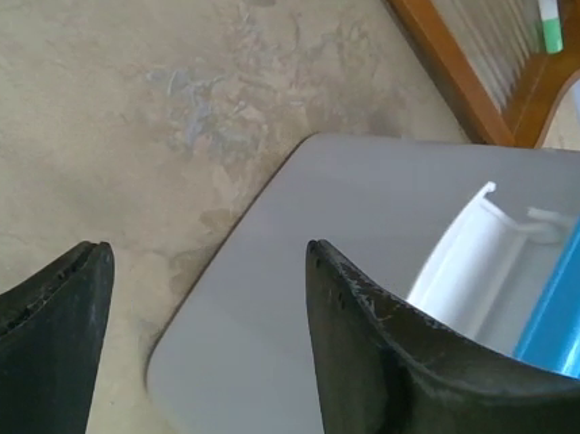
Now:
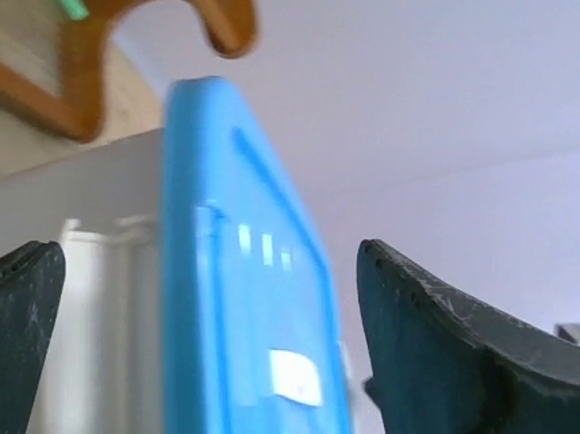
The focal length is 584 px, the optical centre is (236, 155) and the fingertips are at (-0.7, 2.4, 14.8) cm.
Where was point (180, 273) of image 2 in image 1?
[571, 282]
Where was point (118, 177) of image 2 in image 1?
[550, 175]
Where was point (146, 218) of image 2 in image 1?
[562, 219]
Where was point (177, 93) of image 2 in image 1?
out of view
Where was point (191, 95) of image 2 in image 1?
out of view
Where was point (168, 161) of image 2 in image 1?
out of view
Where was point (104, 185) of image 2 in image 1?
[533, 176]
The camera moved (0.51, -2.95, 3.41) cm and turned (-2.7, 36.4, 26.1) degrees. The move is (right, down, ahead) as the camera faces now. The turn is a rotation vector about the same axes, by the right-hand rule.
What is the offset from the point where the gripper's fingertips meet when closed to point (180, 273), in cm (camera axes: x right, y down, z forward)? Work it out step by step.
Match in image 1: (571, 282)
Lens distortion: small
Corrected for the turn = (571, 282) rotated by (2.7, -36.4, -26.1) degrees = (191, 179)
Disparity in y = 179 - 273 = -94 px
Pixels from centre = 179 - 155 = 24 px
Depth = (focal length * move down - pixels from centre * move ahead) / disparity = (584 * (-2.95) - 24 * 3.41) / (-94) = (-1722.8 - 81.84) / (-94) = -1804.64 / (-94) = 19.2 cm
Right of the camera = (x - centre x) * depth / focal length = (180 - 236) * 19.2 / 584 = -1.8 cm
Down from the camera = (y - centre y) * depth / focal length = (273 - 155) * 19.2 / 584 = 3.9 cm
From the fingertips = (right, down, depth) - fingertips = (-1.8, 3.9, 19.2) - (-0.7, 2.4, 14.8) = (-1.1, 1.5, 4.4) cm
Between the fingers? no
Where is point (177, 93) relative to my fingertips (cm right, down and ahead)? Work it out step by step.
Match in image 1: out of view, so can't triangulate
Depth ≈ 22.0 cm
Right of the camera = (x - centre x) * depth / focal length = (177 - 236) * 22.0 / 584 = -2.2 cm
Down from the camera = (y - centre y) * depth / focal length = (93 - 155) * 22.0 / 584 = -2.3 cm
From the fingertips = (right, down, depth) - fingertips = (-2.2, -2.3, 22.0) - (-0.7, 2.4, 14.8) = (-1.5, -4.7, 7.2) cm
Between the fingers? no
